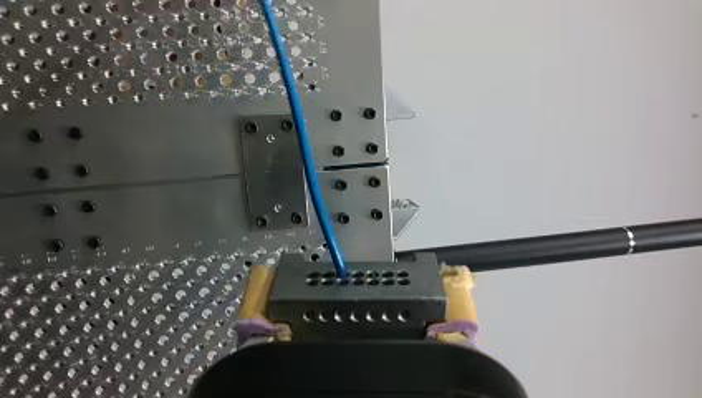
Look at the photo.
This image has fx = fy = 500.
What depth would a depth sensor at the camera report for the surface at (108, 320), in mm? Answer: 430 millimeters
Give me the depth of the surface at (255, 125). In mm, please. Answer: 415 millimeters
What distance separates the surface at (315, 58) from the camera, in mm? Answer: 421 millimeters
